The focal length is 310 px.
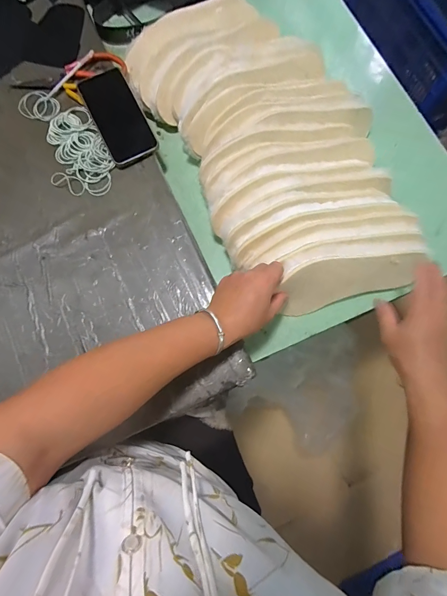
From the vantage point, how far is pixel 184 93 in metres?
0.513

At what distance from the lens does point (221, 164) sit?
18.59 inches

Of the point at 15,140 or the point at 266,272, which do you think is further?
the point at 15,140

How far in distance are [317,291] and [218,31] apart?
0.472m

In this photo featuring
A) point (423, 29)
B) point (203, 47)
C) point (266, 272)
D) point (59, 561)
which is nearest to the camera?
point (59, 561)

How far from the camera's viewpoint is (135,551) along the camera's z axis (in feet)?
0.692

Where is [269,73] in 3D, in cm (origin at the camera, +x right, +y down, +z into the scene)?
(7.8, -37.6, 52.4)

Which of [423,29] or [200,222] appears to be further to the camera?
[423,29]

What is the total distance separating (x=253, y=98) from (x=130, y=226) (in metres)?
0.278

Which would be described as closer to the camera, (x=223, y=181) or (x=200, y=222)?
(x=223, y=181)

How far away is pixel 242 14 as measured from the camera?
1.843 feet

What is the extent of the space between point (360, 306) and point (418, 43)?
135.8 centimetres

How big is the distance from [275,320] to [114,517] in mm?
325

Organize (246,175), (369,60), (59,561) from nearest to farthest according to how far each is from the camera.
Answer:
(59,561)
(246,175)
(369,60)

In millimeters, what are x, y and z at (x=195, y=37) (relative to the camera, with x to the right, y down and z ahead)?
(-47, -436, 524)

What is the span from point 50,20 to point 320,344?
100.6cm

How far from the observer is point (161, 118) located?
540 millimetres

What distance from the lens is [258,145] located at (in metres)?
0.463

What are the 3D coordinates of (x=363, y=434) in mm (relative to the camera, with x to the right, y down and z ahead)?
(476, 462, 1062)

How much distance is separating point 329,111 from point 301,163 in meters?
0.110

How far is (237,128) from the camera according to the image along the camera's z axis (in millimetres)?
485

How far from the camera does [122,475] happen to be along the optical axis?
263 mm

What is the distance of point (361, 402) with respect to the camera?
42.73 inches
